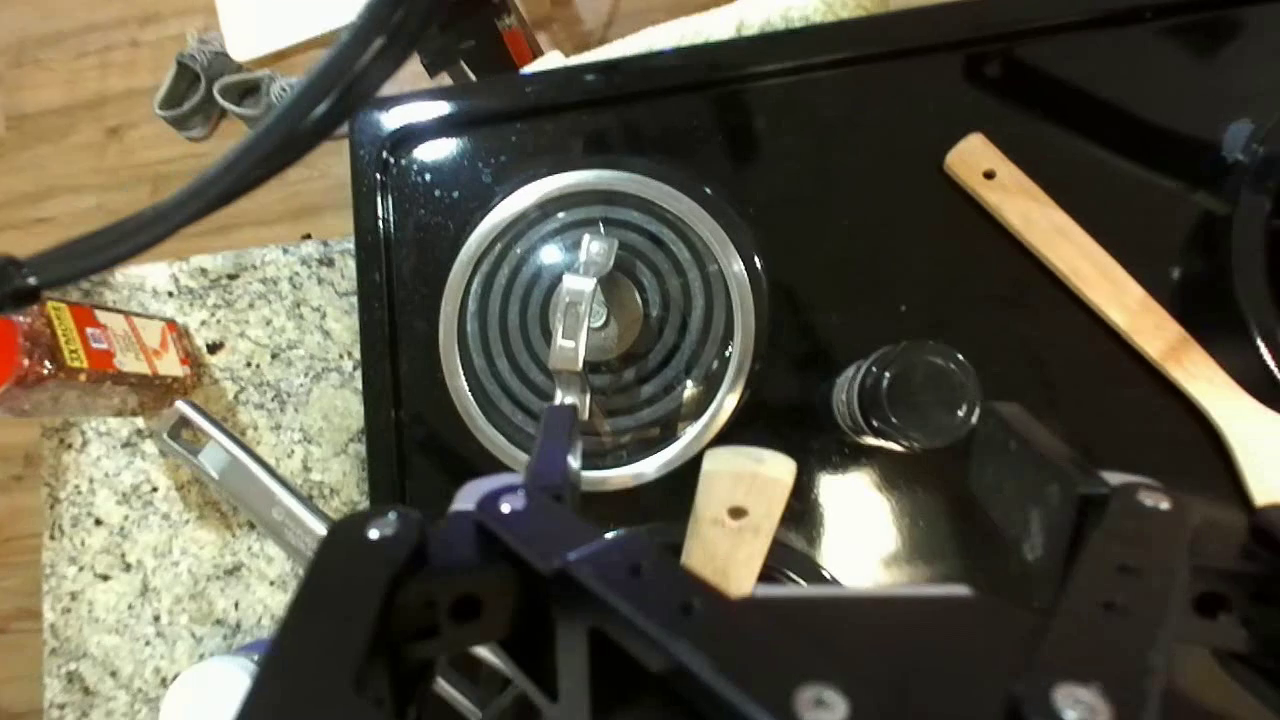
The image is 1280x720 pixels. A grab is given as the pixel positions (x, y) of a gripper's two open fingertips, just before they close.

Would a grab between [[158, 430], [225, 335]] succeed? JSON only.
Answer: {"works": false, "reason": "misses"}

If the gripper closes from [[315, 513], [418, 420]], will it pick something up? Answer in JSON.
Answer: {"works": false, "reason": "finger_hits_object"}

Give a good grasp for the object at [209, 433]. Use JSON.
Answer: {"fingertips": [[261, 538], [340, 450]]}

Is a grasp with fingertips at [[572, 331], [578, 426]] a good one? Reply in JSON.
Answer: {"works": false, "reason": "finger_hits_object"}

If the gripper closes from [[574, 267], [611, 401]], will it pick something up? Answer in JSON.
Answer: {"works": true}

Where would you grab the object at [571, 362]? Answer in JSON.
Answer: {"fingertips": [[548, 333], [618, 346]]}

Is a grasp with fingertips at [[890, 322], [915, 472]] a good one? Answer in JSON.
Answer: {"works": true}

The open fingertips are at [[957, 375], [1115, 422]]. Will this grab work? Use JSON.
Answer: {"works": false, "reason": "finger_hits_object"}

